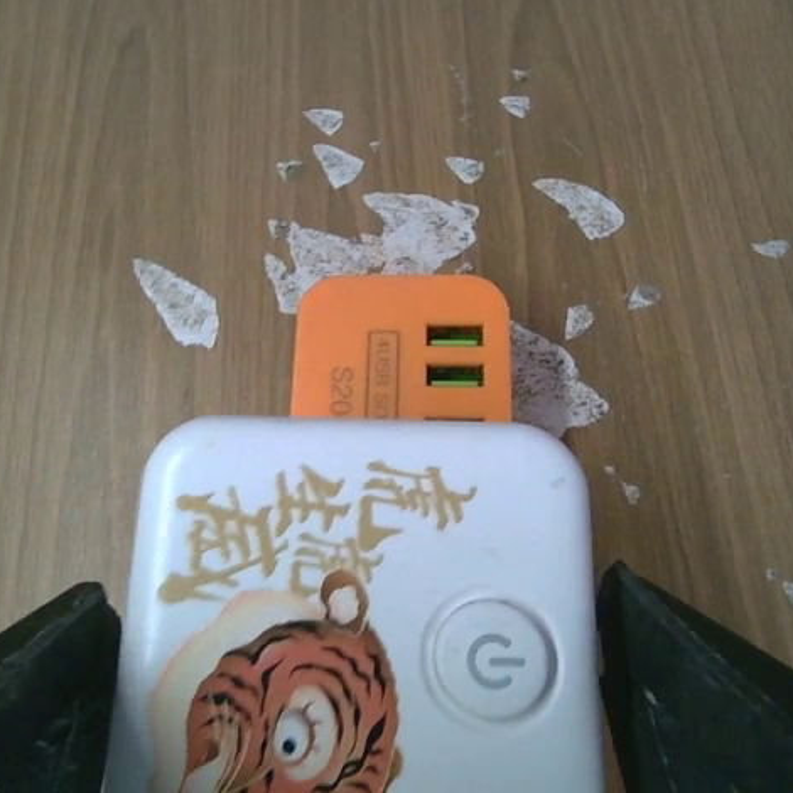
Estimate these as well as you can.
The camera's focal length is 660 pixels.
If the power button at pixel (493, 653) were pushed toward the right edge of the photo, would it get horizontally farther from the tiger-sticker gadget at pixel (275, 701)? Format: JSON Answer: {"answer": "yes"}
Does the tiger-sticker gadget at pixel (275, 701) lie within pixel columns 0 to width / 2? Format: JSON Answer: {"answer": "yes"}
